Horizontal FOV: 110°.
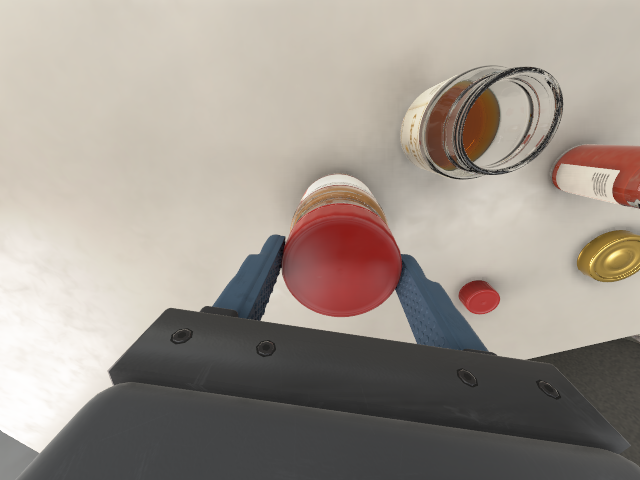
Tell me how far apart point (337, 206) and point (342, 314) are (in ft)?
0.230

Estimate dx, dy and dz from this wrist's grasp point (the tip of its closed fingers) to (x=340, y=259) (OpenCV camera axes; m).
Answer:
(-0.001, 0.000, -0.020)

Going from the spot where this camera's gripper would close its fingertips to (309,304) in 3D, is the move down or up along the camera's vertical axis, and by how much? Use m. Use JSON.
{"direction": "down", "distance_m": 0.030}

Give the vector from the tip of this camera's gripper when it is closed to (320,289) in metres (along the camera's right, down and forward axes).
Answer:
(-0.013, 0.019, -0.011)

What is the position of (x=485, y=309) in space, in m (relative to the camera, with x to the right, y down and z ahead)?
(0.199, 0.083, 0.273)

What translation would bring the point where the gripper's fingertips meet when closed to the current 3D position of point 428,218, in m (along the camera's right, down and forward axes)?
(0.105, -0.035, 0.097)

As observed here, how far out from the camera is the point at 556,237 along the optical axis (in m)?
0.250

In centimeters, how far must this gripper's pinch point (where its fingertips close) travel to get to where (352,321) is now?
19.4

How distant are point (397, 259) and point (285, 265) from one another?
0.065 metres

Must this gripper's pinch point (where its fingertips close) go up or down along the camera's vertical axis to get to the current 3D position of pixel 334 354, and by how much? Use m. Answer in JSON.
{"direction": "down", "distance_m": 0.017}

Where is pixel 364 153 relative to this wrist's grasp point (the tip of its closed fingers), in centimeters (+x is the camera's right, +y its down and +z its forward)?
(3.1, -9.7, 7.3)

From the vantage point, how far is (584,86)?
0.635 ft

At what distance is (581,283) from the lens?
272mm

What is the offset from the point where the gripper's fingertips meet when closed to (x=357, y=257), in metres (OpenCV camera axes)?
(0.008, -0.002, -0.022)

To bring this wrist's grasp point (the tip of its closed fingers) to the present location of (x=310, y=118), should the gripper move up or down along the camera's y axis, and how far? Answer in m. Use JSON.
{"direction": "up", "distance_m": 0.126}

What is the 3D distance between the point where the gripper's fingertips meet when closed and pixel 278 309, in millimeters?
194

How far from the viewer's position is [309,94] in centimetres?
20.6

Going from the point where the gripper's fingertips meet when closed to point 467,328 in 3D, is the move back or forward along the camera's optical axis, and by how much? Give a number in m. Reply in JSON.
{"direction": "back", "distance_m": 0.060}

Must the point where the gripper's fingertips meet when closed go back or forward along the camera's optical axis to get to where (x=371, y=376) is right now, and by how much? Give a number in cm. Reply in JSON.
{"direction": "back", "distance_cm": 9.9}

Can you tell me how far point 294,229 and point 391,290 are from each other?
0.227 ft
